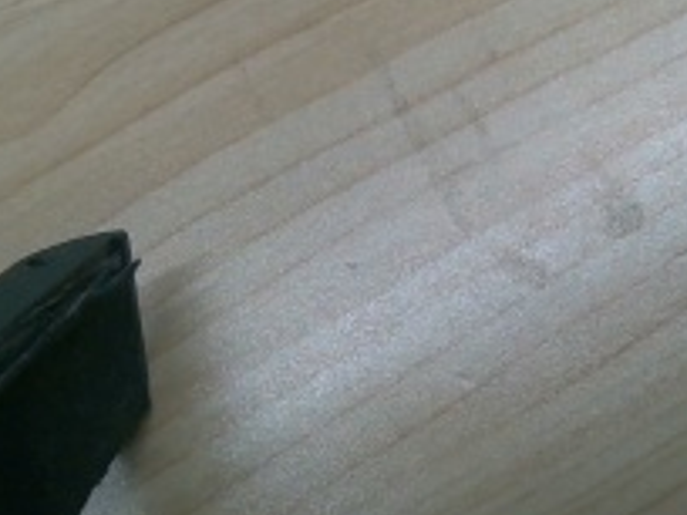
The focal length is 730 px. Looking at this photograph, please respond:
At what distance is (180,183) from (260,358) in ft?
0.099

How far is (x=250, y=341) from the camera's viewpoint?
112mm

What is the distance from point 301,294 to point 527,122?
0.045m

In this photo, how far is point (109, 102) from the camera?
12.0 cm

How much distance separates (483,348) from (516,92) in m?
0.042

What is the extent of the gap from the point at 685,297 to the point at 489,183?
0.035m

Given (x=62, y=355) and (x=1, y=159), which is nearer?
(x=62, y=355)

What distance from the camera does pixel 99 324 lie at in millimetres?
82

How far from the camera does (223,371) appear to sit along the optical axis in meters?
0.112

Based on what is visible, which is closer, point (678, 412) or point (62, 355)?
point (62, 355)

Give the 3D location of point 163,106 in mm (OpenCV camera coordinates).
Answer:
(-28, -24, 119)

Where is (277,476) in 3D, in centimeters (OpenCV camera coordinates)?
(-0.9, 3.1, 10.8)

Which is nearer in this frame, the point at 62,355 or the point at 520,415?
the point at 62,355

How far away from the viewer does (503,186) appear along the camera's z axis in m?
0.114

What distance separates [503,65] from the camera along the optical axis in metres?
0.117

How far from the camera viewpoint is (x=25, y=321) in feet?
0.233

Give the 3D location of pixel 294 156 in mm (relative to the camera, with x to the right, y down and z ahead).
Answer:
(-7, -16, 117)

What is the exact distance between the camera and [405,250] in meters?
0.114

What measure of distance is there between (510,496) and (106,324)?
0.060 metres

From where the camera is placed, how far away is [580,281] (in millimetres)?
110
